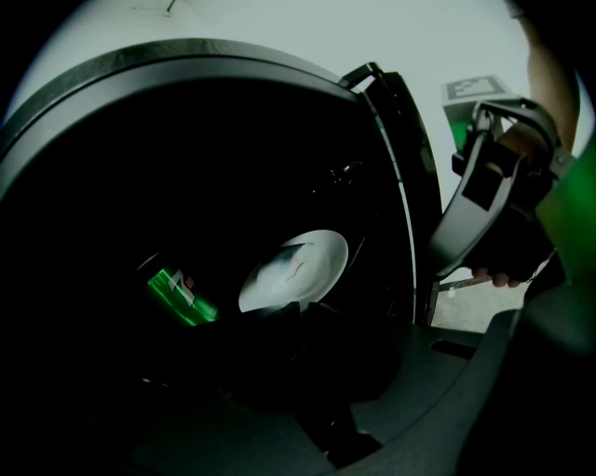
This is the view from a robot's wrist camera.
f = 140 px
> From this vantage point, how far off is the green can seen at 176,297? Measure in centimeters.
10.6 centimeters.
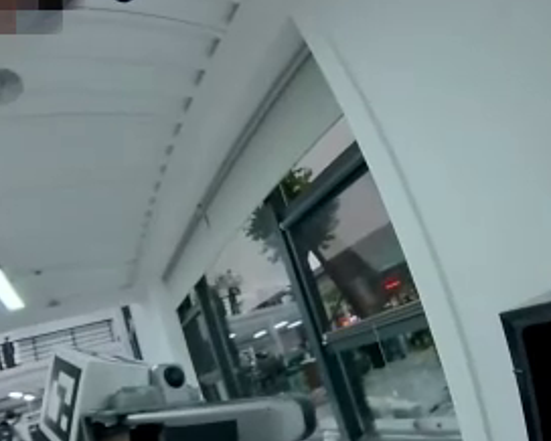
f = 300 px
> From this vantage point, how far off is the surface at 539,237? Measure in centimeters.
65.8 centimeters.
